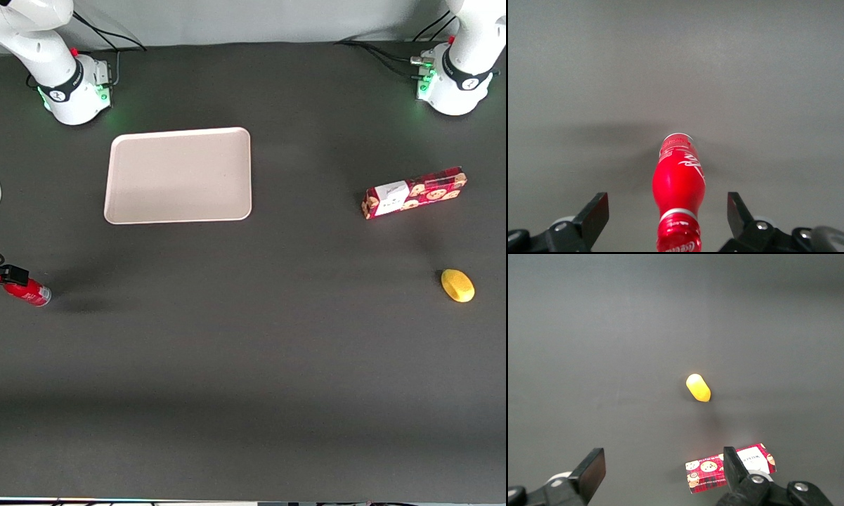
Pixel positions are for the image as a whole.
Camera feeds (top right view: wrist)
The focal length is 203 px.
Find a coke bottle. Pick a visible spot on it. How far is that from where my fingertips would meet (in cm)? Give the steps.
Where the fingertips would meet: pixel (665, 195), depth ≈ 15.5 cm
Coke bottle: pixel (678, 189), depth ≈ 14.7 cm
Ahead = object depth − fingertip depth = 14.7 − 15.5 = -0.8 cm
Right of the fingertips ≈ 1.0 cm
Down from the fingertips ≈ -0.7 cm
Total distance = √(ahead² + right² + down²) = √((-0.8)² + 1.0² + (-0.7)²) = 1.5 cm
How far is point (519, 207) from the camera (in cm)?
30.3
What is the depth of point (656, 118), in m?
0.280
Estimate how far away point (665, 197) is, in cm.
14.7
